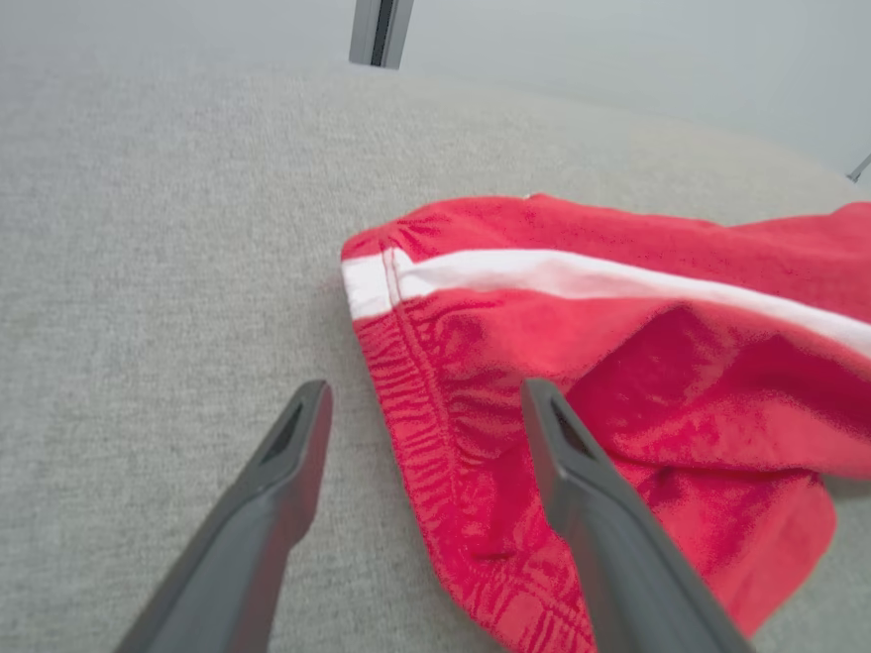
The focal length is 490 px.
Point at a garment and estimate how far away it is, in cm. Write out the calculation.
Location: (647, 378)
Opposite edges: (616, 210), (771, 613)
Size in the image = sqrt((771 - 616)**2 + (613 - 210)**2) = 432 px
Actual size ~ 13.9 cm
Distance = focal length * actual size / size in the image = 490 * 13.9 / 432 = 15.8 cm
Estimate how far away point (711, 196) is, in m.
0.345
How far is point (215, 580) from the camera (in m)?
0.063
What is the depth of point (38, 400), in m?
0.135
